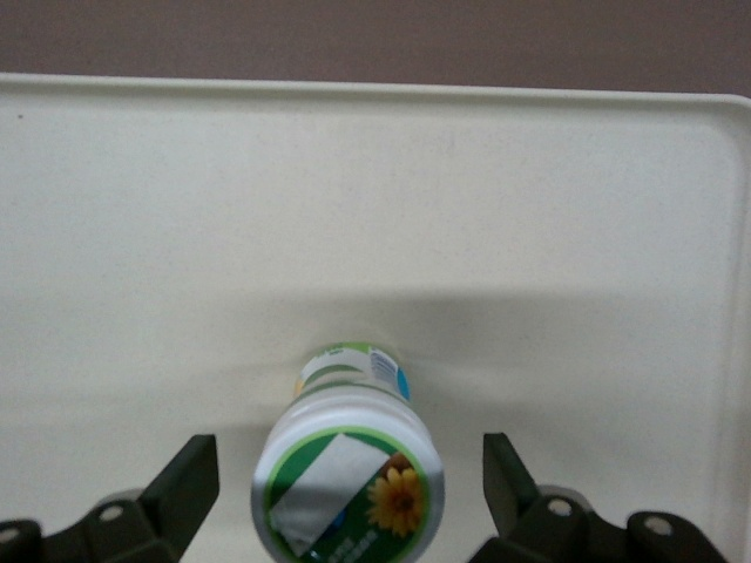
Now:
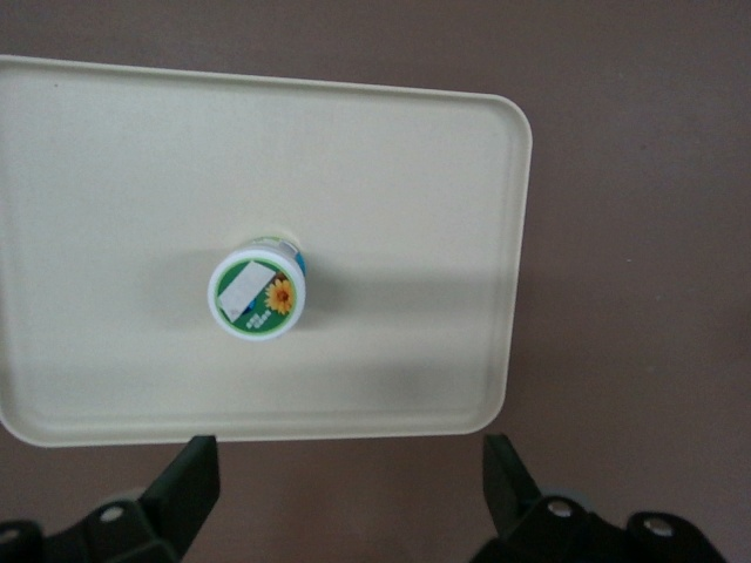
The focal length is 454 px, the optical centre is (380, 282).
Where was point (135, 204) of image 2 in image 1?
[139, 297]
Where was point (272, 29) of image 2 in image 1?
[356, 11]
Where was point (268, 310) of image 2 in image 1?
[372, 529]
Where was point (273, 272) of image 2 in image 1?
[385, 455]
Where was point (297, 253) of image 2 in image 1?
[398, 371]
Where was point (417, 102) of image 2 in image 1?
[590, 115]
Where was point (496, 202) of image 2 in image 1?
[722, 272]
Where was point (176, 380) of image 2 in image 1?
out of view
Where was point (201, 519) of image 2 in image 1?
on the gripper
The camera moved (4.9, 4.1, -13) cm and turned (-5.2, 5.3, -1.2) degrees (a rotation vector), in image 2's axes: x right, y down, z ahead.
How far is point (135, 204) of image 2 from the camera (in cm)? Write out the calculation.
Match in image 1: (139, 297)
Lens distortion: small
With the camera's turn undone = (139, 297) rotated by (5.2, -5.3, 1.2) degrees = (82, 250)
Disparity in x = 82 - 135 = -53 px
Pixels from centre = 82 - 380 = -298 px
Depth = (focal length * move right - pixels from centre * move ahead) / disparity = (454 * 4.9 - (-298) * (-13)) / (-53) = (2224.6 - 3874) / (-53) = -1649.4 / (-53) = 31.1 cm
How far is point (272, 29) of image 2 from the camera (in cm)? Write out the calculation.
Match in image 1: (356, 11)
Lens distortion: small
With the camera's turn undone = (356, 11) rotated by (5.2, -5.3, 1.2) degrees = (317, -52)
Disparity in y = -52 - 29 = -81 px
Pixels from centre = -52 - 282 = -334 px
Depth = (focal length * move down - pixels from centre * move ahead) / disparity = (454 * 4.1 - (-334) * (-13)) / (-81) = (1861.4 - 4342) / (-81) = -2480.6 / (-81) = 30.6 cm
